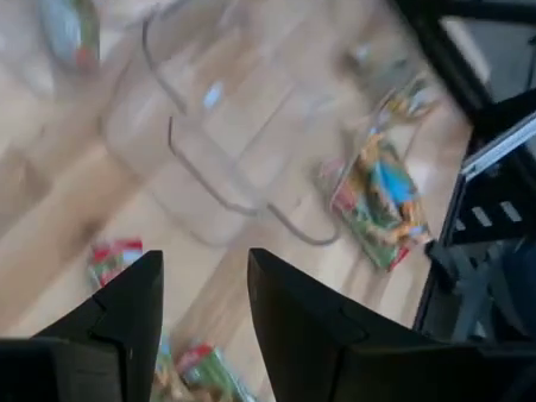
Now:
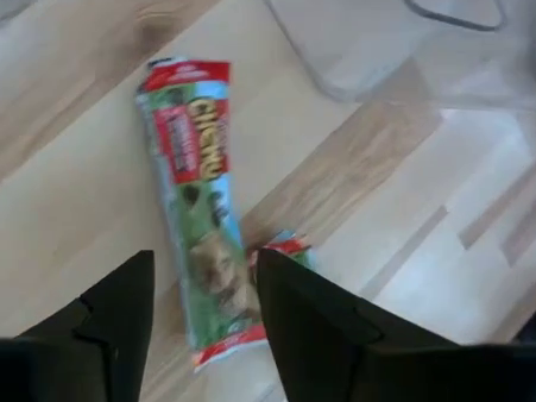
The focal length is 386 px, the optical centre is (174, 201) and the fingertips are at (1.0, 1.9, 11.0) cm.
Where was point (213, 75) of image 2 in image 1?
[131, 247]
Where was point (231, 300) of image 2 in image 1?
[170, 395]
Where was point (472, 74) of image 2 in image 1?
[295, 214]
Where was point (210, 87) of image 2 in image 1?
[131, 255]
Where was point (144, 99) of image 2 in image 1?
[91, 268]
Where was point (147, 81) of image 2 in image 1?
[93, 256]
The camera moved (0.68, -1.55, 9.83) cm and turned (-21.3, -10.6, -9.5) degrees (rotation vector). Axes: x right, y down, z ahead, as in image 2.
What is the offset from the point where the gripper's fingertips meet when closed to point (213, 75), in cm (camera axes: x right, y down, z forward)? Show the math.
In image 1: (131, 247)
Lens distortion: small
Without the rotation = (131, 247) rotated by (21.3, 10.6, 9.5) degrees = (208, 100)
Shift in y = 100 - 75 = 25 px
Pixels from centre = 100 - 201 = -101 px
Depth = (focal length * move down - pixels from centre * move ahead) / shift = (386 * (-1.55) - (-101) * 9.83) / 25 = (-598.3 - (-992.83)) / 25 = 394.53 / 25 = 15.8 cm
Right of the camera = (x - centre x) * depth / focal length = (213 - 174) * 15.8 / 386 = 1.6 cm
Down from the camera = (y - centre y) * depth / focal length = (75 - 201) * 15.8 / 386 = -5.2 cm
From the fingertips = (right, down, depth) - fingertips = (1.6, -5.2, 15.8) - (1.0, 1.9, 11.0) = (0.6, -7.1, 4.8) cm
If I closed now, would that point be between the fingertips? no
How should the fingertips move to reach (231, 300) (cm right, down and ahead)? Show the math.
In image 1: (170, 395)
Lens distortion: small
Without the rotation = (170, 395) rotated by (21.3, 10.6, 9.5) degrees = (221, 241)
Shift in y = 241 - 300 = -59 px
Pixels from centre = 241 - 201 = 40 px
Depth = (focal length * move down - pixels from centre * move ahead) / shift = (386 * (-1.55) - 40 * 9.83) / (-59) = (-598.3 - 393.2) / (-59) = -991.5 / (-59) = 16.8 cm
Right of the camera = (x - centre x) * depth / focal length = (231 - 174) * 16.8 / 386 = 2.5 cm
Down from the camera = (y - centre y) * depth / focal length = (300 - 201) * 16.8 / 386 = 4.3 cm
From the fingertips = (right, down, depth) - fingertips = (2.5, 4.3, 16.8) - (1.0, 1.9, 11.0) = (1.5, 2.4, 5.8) cm
If I closed now, would that point be between the fingertips? no
